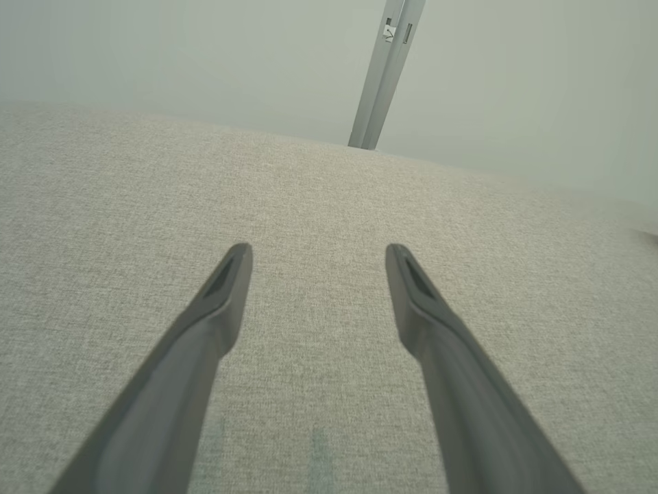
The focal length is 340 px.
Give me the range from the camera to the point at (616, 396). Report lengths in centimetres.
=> That's 21.4 centimetres.
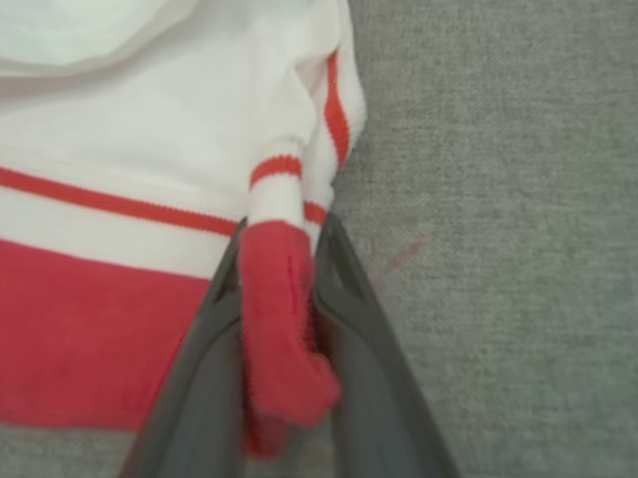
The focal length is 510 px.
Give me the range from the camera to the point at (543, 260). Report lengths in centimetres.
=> That's 10.0 centimetres.
